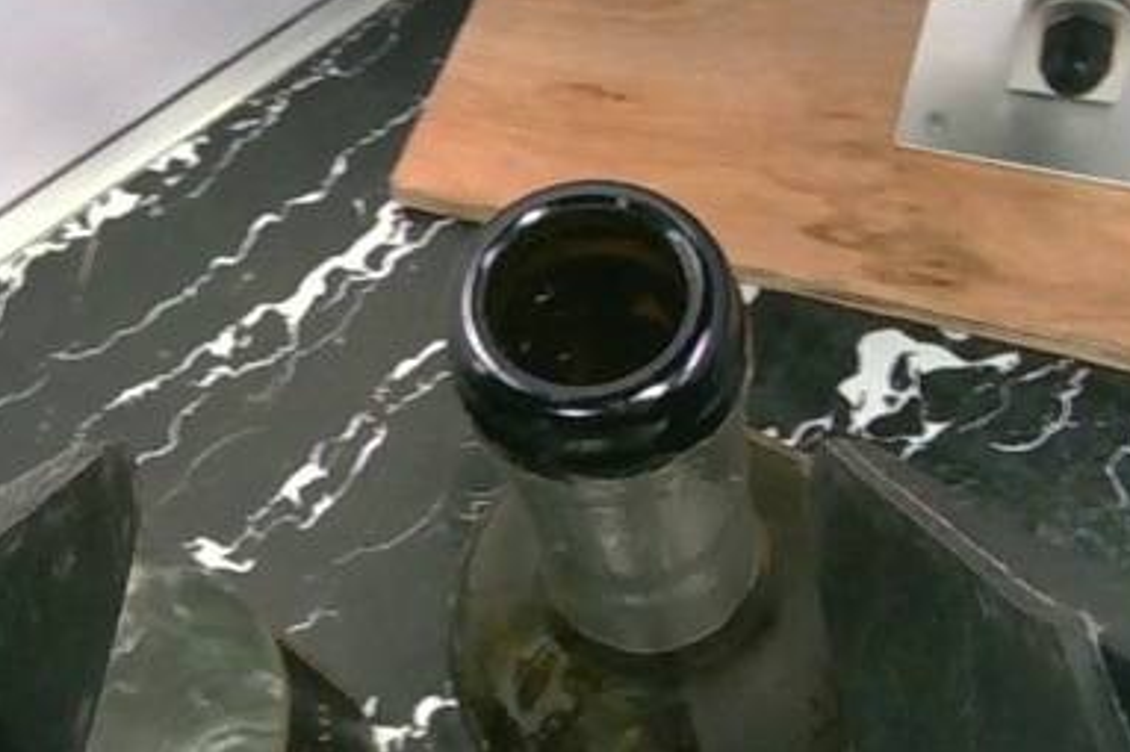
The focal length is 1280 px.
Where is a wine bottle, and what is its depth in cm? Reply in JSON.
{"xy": [635, 617], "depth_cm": 15.7}
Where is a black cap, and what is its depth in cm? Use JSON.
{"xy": [591, 396], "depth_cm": 11.4}
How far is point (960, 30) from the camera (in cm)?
45.7
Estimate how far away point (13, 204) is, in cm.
58.4
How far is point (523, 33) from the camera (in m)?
0.498
